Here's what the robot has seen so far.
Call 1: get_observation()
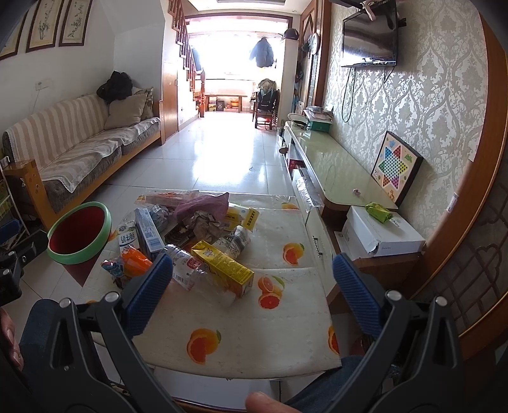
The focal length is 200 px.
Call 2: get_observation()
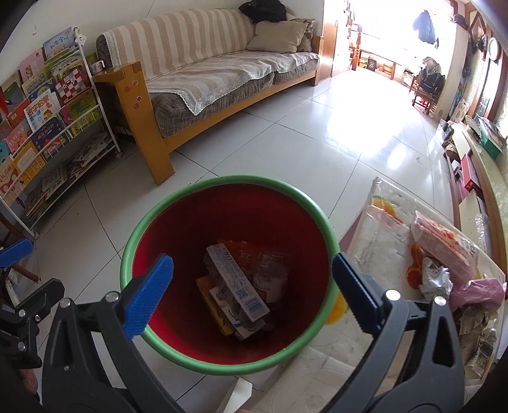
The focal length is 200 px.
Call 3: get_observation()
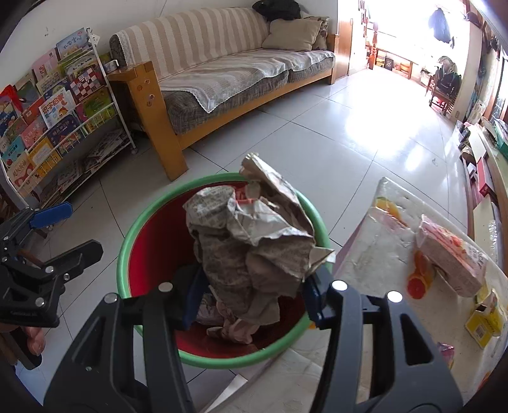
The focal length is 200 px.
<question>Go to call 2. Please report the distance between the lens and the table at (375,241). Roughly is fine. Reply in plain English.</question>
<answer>About 23 cm from the camera.</answer>
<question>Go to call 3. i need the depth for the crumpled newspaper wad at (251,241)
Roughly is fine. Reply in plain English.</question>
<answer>Roughly 8 cm.</answer>
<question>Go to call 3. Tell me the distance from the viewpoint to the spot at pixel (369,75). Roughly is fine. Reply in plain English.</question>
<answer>Maybe 217 cm.</answer>
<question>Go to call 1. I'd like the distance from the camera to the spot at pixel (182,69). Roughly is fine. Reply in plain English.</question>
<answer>It's 245 cm away.</answer>
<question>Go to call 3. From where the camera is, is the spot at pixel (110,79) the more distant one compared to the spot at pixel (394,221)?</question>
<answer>yes</answer>
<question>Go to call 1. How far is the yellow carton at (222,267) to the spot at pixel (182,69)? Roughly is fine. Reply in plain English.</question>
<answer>About 322 cm.</answer>
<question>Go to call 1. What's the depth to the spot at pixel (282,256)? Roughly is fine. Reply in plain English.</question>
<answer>Roughly 44 cm from the viewpoint.</answer>
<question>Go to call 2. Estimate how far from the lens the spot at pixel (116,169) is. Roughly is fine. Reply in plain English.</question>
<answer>Close to 98 cm.</answer>
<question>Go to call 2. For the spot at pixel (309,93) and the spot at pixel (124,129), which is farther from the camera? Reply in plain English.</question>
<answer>The spot at pixel (309,93) is further.</answer>
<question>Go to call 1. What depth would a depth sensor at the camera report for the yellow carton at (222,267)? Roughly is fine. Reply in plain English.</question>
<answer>Estimated at 33 cm.</answer>
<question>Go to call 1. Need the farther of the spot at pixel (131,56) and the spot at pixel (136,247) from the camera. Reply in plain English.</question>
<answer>Looks like the spot at pixel (131,56).</answer>
